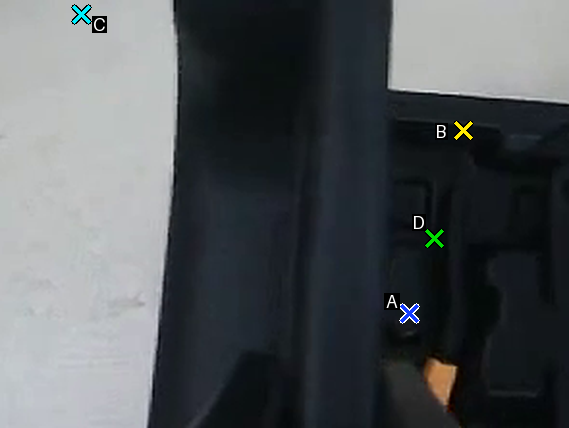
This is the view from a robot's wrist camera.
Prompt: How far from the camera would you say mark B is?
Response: Approximately 36.0 cm.

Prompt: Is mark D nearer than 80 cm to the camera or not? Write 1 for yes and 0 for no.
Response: 1

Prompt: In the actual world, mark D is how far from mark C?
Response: Somewhere around 18.0 cm.

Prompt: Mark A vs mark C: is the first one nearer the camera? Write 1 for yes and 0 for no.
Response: 1

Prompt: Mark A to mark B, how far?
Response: Around 7.3 cm.

